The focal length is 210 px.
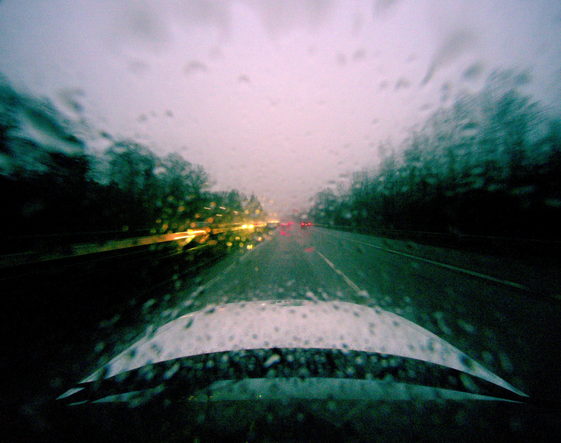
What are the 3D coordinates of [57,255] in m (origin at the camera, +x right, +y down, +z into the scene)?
(-4.09, 0.62, 3.79)

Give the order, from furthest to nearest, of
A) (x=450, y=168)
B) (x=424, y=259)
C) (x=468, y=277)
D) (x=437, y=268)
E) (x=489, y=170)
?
(x=450, y=168), (x=489, y=170), (x=424, y=259), (x=437, y=268), (x=468, y=277)

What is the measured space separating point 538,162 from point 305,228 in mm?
32100

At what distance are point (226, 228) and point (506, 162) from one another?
52.6 meters

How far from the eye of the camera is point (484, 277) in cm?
560

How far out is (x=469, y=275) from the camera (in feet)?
19.3

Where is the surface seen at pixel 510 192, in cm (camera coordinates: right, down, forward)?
(2951, -355, 2735)

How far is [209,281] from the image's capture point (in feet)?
17.9

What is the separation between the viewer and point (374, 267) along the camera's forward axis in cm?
691

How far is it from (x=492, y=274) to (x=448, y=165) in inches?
2028

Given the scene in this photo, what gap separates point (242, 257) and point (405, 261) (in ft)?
21.2

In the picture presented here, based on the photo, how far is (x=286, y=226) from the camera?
46219mm

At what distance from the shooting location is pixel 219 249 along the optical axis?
10.0m

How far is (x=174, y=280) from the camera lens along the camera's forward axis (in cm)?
539

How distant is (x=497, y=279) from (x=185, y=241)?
32.3 feet

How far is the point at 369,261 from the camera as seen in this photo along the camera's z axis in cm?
798

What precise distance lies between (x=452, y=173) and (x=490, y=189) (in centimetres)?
1577

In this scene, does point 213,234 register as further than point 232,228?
No

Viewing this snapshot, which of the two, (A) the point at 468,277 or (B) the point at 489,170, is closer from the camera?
(A) the point at 468,277

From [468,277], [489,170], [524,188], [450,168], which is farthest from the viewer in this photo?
[450,168]

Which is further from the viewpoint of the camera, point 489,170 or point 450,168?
point 450,168

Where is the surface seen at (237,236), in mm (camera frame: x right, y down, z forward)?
(-3942, 1373, 17507)

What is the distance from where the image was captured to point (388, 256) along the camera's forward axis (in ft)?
29.2
